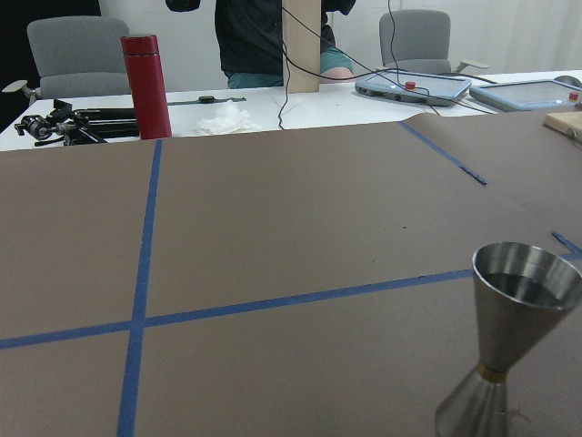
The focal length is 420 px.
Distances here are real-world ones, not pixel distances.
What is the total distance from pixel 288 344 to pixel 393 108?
3.170 feet

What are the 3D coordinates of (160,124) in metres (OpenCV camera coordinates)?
(-0.260, -0.192, 0.840)

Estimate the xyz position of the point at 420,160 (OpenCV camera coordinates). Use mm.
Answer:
(180, -84, 590)

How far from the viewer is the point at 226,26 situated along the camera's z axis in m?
1.485

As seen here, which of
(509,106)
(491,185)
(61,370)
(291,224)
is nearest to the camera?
(61,370)

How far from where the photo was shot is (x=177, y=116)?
1.092 meters

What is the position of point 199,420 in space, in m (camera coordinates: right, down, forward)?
(-0.056, 0.121, 0.257)

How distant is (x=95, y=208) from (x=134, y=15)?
2057mm

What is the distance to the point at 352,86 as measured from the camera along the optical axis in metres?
1.360

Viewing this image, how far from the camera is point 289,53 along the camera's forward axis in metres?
1.224

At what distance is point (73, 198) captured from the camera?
19.58 inches

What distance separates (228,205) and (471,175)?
0.315 meters

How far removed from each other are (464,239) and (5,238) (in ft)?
1.515

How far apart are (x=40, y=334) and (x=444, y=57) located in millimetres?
2504

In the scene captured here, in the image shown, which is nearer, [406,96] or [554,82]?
[406,96]

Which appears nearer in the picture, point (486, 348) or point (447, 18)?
point (486, 348)

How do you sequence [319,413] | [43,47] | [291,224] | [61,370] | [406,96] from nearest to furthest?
[319,413] < [61,370] < [291,224] < [406,96] < [43,47]

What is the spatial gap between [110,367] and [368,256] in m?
0.236

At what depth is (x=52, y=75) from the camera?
1.989 meters

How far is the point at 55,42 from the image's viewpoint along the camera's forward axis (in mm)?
1939

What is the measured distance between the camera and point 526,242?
0.419m

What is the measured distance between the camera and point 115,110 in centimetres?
85.3

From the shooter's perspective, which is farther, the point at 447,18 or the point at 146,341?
the point at 447,18
